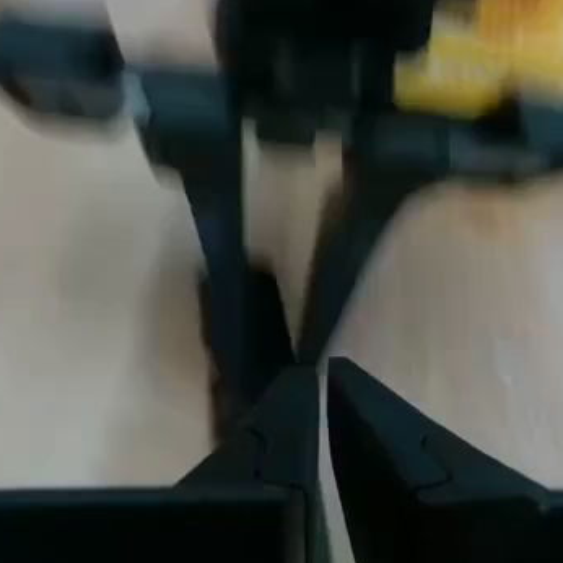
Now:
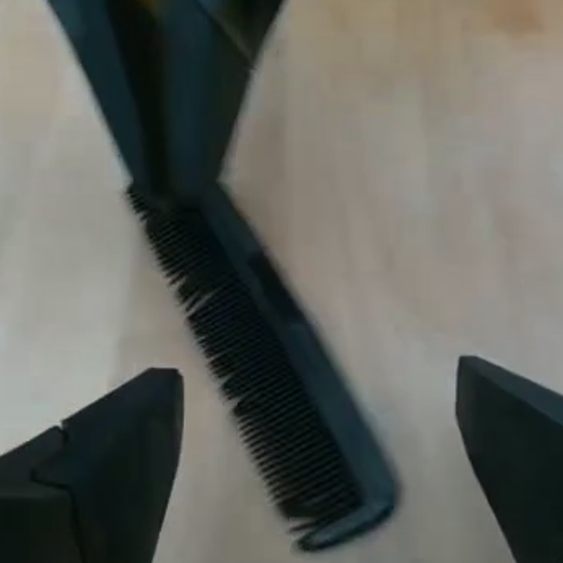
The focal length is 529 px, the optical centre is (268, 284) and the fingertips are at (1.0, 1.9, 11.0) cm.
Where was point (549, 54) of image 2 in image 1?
[502, 257]
